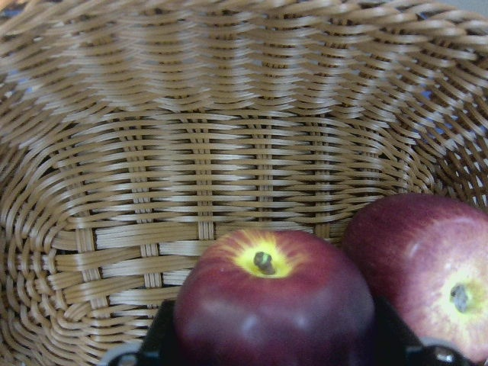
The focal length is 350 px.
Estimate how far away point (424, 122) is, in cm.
20.5
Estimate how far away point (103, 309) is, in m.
0.191
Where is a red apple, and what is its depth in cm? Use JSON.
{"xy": [268, 297], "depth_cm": 12.2}
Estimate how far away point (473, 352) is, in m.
0.157
